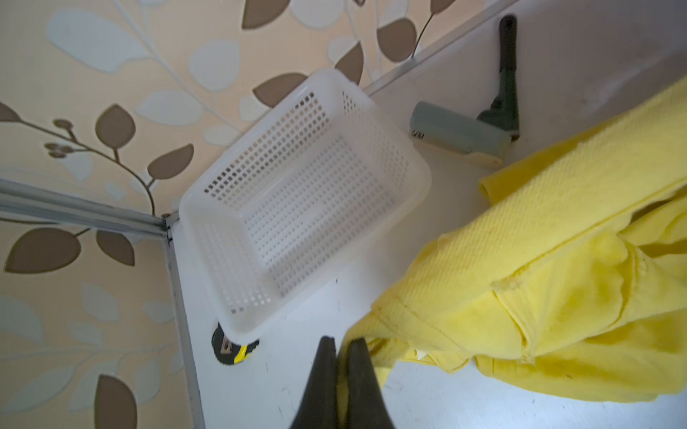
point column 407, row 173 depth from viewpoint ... 0.342 metres
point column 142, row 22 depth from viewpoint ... 0.278 metres
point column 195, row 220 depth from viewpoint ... 0.403 metres
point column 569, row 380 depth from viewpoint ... 0.216 metres
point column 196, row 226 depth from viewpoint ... 0.400 metres
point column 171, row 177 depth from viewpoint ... 0.482 metres
